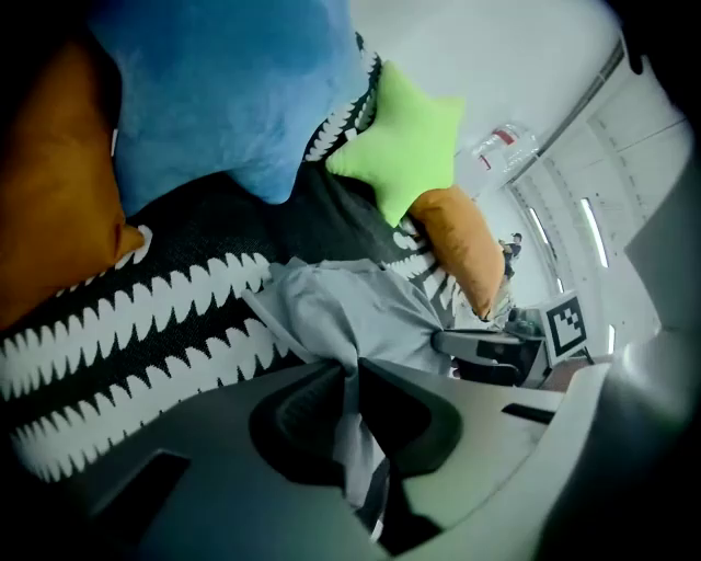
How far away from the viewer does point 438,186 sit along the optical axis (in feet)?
1.201

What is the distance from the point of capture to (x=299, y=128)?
5.03 inches

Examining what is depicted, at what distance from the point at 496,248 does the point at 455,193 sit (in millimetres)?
235

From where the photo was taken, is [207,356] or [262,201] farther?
[262,201]

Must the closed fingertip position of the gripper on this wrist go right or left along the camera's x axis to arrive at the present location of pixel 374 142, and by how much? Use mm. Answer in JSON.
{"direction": "right", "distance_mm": 41}

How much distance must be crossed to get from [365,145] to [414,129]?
0.342 ft

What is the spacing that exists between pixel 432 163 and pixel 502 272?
41.7cm

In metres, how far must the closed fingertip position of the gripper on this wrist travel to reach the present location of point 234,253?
0.148

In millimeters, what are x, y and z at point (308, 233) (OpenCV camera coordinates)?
(-57, -63, 225)

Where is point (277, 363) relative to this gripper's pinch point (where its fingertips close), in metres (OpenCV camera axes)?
(-0.074, 0.025, 0.027)

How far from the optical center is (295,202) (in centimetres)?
23.6

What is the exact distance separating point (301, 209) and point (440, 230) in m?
0.369

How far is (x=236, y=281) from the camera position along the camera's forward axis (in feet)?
0.444

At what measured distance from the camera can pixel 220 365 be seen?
101mm

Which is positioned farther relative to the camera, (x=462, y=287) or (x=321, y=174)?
(x=462, y=287)

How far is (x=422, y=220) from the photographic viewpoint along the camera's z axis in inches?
17.60

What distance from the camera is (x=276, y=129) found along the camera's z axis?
0.364 ft

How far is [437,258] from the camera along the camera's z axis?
21.20 inches

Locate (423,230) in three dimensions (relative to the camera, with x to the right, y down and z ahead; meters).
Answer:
(0.237, -0.153, 0.492)

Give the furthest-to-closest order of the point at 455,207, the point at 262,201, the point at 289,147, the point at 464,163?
the point at 464,163, the point at 455,207, the point at 262,201, the point at 289,147

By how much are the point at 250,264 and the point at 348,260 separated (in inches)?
5.45

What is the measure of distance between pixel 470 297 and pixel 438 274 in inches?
4.93

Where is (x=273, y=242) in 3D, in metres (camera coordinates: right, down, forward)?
(-0.089, -0.043, 0.185)

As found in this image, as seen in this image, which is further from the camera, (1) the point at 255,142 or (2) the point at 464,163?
(2) the point at 464,163

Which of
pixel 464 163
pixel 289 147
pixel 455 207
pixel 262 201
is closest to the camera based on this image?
pixel 289 147

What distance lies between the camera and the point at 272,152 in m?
0.136

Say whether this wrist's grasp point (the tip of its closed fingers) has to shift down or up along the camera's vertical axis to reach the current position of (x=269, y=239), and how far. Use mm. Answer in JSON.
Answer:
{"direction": "up", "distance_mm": 100}
